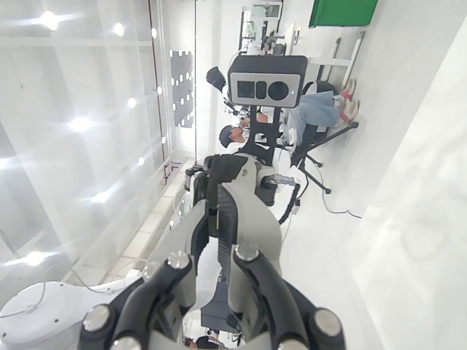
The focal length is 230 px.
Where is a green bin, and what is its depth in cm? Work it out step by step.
Location: (331, 9)
Edges: (312, 8), (372, 14)
Apparent span = sqrt((372 - 312)^2 + (14 - 8)^2) = 60 px
Physical span: about 48.3 cm
Depth = focal length * physical span / apparent span = 230 * 48.3 / 60 = 185.2 cm
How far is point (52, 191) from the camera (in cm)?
355.7
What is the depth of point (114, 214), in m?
4.937
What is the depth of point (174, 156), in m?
7.137
